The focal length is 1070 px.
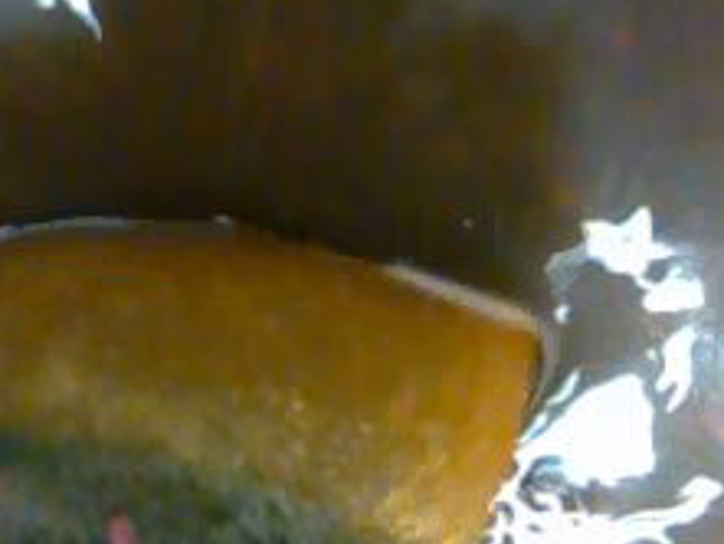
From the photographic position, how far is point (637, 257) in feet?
0.277

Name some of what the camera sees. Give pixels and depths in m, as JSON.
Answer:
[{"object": "sponge", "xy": [149, 414], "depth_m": 0.074}]

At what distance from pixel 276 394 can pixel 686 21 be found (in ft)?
0.123

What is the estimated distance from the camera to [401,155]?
0.261 feet

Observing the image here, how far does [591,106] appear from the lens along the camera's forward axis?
7.8 centimetres

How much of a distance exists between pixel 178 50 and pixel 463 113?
0.068 feet

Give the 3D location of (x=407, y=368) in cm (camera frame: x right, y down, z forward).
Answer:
(0.3, 0.7, 7.8)

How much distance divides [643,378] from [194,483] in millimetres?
37

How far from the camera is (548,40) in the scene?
0.075 m

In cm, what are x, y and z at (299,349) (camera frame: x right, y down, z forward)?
(-0.5, 0.5, 7.6)

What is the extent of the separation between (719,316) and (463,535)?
0.084 feet

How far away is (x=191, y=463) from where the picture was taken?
75 millimetres

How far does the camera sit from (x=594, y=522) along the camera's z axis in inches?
3.81

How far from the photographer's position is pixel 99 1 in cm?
7.1

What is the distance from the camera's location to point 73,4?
0.071 metres
